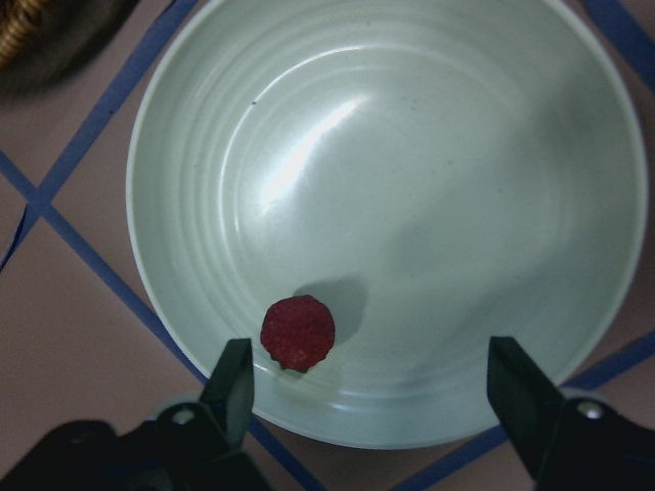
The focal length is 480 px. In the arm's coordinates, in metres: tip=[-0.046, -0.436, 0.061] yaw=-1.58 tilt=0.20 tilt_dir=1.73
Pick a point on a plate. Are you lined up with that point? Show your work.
Plate: at (424, 166)
Spot straight below the gripper: (388, 304)
Gap right in the picture ~ 0.014 m
Gap up in the picture ~ 0.059 m
Picture right, in the arm's axes = (cos(yaw), sin(yaw)) = (cos(-1.58), sin(-1.58)) = (-0.009, -1.000)
Picture up, in the arm's axes = (-sin(yaw), cos(yaw)) = (1.000, -0.009)
Move = gap right * picture right + gap up * picture up = 0.014 * (-0.009, -1.000) + 0.059 * (1.000, -0.009) = (0.059, -0.015) m
Target = tip + move = (-0.046, -0.436) + (0.059, -0.015) = (0.013, -0.451) m
Distance to move = sqrt(0.059**2 + (-0.015)**2) = 0.061 m
Lined up (within 0.02 m)? 0.061 >= 0.02, so no
